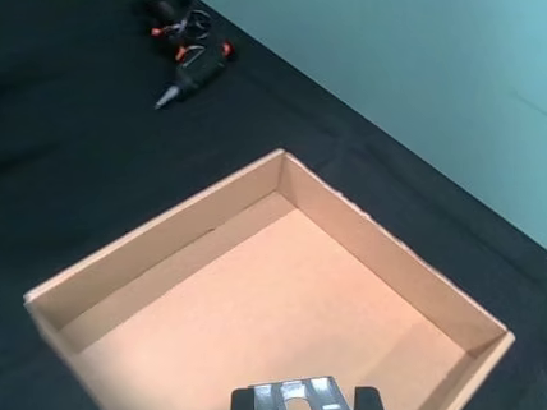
The camera is separated from the surface at (525, 330) by 35 centimetres.
Of the surface at (251, 309) and the surface at (447, 41), the one in front from the camera's view is the surface at (251, 309).
The depth of the surface at (476, 226) is 41 centimetres.
The surface at (355, 9) sits 78 centimetres from the camera.
The segment joining the surface at (476, 226) and the surface at (251, 309) has a length of 20 centimetres.
The surface at (363, 0) appears at a camera distance of 76 centimetres.
From the viewpoint of this photo, the surface at (309, 227) is 38 centimetres away.
